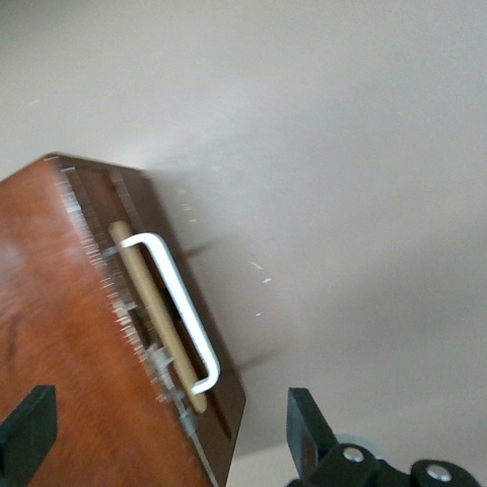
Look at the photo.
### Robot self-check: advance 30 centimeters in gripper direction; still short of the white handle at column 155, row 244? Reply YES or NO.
NO

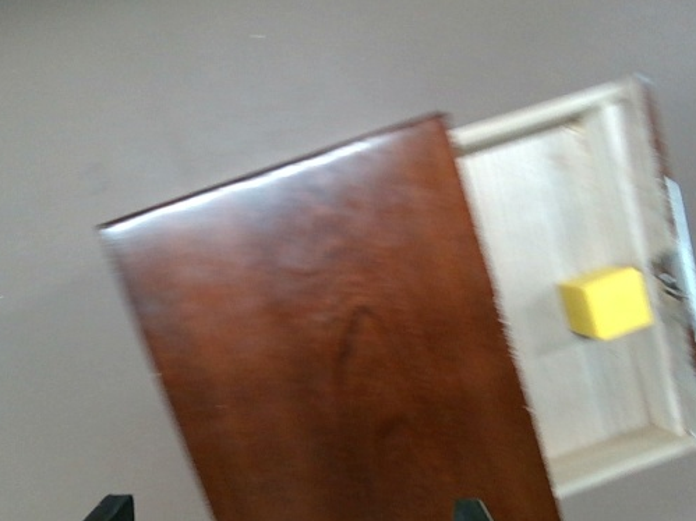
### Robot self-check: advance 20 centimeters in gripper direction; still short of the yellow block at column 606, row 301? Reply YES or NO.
YES

